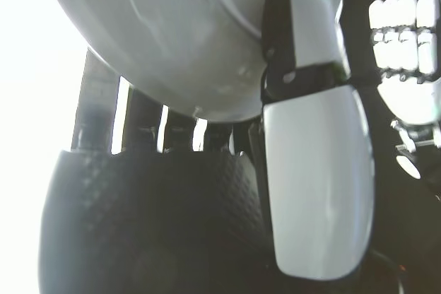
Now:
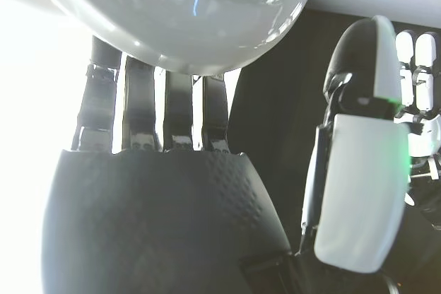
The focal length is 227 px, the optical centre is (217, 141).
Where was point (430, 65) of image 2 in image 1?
[433, 24]
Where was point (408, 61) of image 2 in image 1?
[410, 23]
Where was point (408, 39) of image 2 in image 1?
[413, 0]
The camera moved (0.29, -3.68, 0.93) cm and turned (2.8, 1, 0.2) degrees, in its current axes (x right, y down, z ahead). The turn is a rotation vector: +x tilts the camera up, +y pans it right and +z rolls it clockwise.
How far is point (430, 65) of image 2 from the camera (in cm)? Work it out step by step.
Match in image 1: (433, 24)
Lens distortion: too large to triangulate
Depth ≈ 24.4 cm
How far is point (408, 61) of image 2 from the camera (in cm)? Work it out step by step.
Match in image 1: (410, 23)
Lens distortion: too large to triangulate
Depth ≈ 26.6 cm
